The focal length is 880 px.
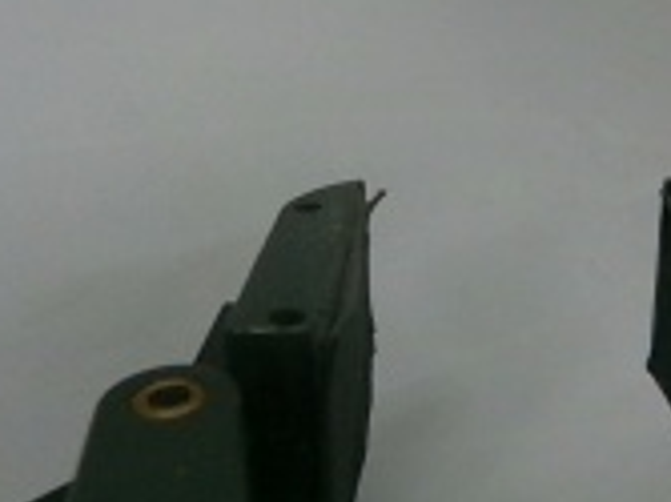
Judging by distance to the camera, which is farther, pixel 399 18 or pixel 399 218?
pixel 399 18

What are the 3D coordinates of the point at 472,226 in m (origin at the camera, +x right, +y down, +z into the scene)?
(0.025, -0.004, 0.156)

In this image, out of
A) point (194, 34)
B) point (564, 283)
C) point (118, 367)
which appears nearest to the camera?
point (118, 367)

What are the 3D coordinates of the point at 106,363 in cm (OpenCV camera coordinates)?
(-3.1, 1.5, 12.7)

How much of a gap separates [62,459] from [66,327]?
0.02 m

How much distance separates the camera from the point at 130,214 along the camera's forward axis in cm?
14.4

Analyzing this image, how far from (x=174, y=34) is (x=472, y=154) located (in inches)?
2.45

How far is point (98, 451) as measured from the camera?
0.221 ft

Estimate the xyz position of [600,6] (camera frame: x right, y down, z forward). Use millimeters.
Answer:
(66, -61, 209)

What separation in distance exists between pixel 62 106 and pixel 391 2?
76 mm

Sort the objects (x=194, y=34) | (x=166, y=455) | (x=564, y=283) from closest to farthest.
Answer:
1. (x=166, y=455)
2. (x=564, y=283)
3. (x=194, y=34)

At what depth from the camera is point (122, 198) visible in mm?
145

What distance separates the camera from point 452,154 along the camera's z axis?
0.17 meters

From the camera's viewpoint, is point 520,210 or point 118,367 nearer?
point 118,367

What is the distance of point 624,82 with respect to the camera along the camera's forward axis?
19.2cm

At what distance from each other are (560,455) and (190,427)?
0.08 meters

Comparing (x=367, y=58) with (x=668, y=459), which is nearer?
(x=668, y=459)

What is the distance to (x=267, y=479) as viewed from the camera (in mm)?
76

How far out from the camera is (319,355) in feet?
0.24

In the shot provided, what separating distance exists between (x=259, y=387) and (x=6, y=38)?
0.11 m

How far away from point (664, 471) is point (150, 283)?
0.08 metres

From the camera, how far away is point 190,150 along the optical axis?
0.506 feet

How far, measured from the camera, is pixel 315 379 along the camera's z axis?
0.07m
